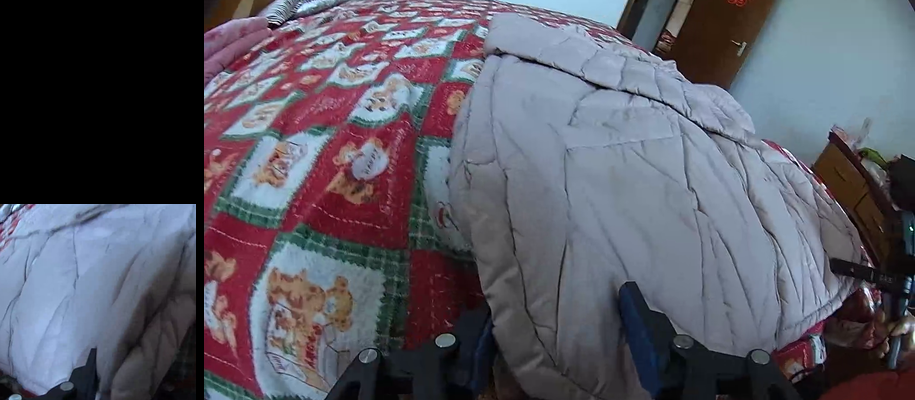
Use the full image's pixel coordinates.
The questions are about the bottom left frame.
As seen in the photo, which lies farther from the camera: pixel (x=150, y=388) or pixel (x=69, y=225)? Pixel (x=69, y=225) sits farther back.
What is the distance between pixel (x=178, y=399) and pixel (x=132, y=378), measured point to point? Around 2.4 cm, point to point.
Tell me how far into the scene pixel (x=178, y=399) sits, measured from the camera. I'd say 6.0 cm.
Which is the far one, pixel (x=180, y=397) or pixel (x=129, y=320)? Pixel (x=129, y=320) is the farther one.
Compute the depth of pixel (x=163, y=322) in camera coordinates. 8.9 cm, roughly.
I'd like the distance from the camera to pixel (x=132, y=378). Roughly 7.3 cm.
